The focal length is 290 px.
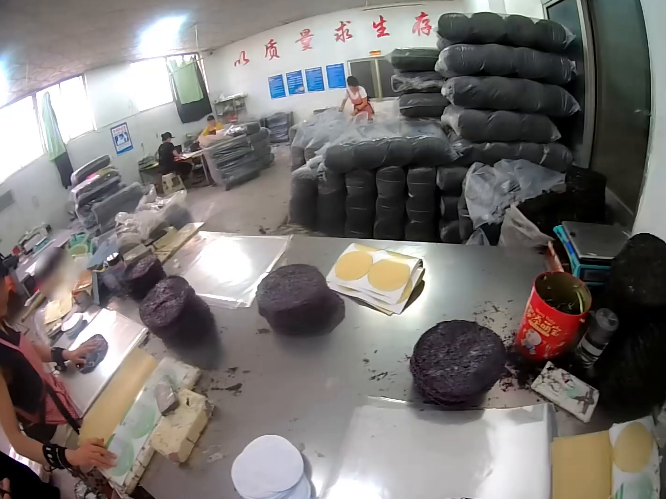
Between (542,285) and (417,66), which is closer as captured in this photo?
(542,285)

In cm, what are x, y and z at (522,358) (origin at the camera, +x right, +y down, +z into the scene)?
(48.1, 28.4, 57.5)

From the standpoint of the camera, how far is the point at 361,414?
55.7cm

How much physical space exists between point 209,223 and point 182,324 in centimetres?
96.6

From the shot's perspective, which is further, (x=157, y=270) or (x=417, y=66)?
(x=417, y=66)

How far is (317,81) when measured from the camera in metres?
6.100

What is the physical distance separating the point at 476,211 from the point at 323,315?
3.320 ft

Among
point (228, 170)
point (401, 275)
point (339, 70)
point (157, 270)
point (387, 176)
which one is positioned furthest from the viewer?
point (339, 70)

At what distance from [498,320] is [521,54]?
1407 mm

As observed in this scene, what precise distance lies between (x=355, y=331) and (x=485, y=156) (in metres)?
1.368

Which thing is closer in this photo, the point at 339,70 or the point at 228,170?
the point at 228,170

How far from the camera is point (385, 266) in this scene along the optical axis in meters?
0.934

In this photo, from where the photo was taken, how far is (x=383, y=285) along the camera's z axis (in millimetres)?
886

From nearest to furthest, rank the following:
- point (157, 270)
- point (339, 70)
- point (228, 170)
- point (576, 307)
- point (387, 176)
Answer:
point (576, 307) → point (157, 270) → point (387, 176) → point (228, 170) → point (339, 70)

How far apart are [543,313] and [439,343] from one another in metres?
0.262

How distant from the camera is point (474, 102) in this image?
1292mm

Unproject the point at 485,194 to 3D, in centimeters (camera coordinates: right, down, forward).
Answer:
(78.4, -27.9, 130.6)

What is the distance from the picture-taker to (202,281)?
114.8 centimetres

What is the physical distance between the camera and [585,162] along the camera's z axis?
1014 mm

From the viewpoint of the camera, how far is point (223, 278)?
117.2 centimetres

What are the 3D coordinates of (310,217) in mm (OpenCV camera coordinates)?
(-166, -236, 2105)

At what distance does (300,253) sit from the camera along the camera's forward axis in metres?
1.192

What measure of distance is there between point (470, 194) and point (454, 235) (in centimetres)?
42.3
